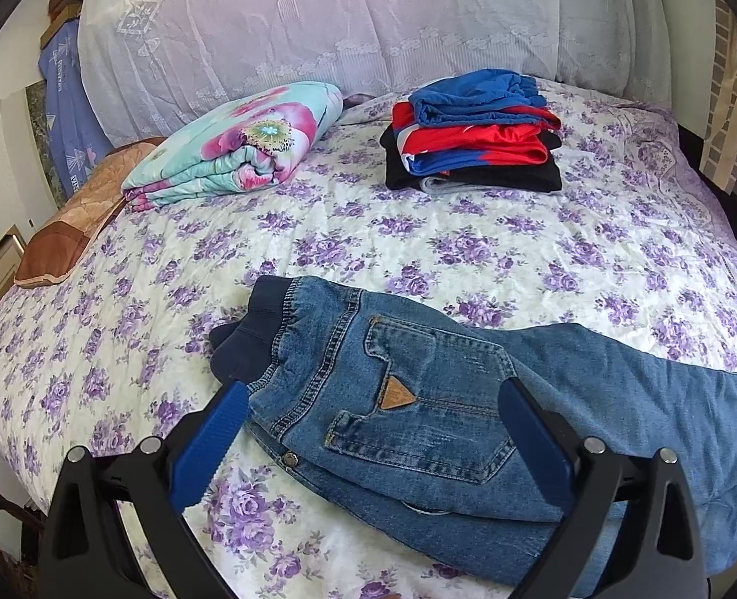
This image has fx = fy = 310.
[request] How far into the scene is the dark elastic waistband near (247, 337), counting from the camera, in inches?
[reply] 8.9 inches.
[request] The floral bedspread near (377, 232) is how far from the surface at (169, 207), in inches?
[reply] 17.3 inches.
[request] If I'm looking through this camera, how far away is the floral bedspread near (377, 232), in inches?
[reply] 14.5 inches.
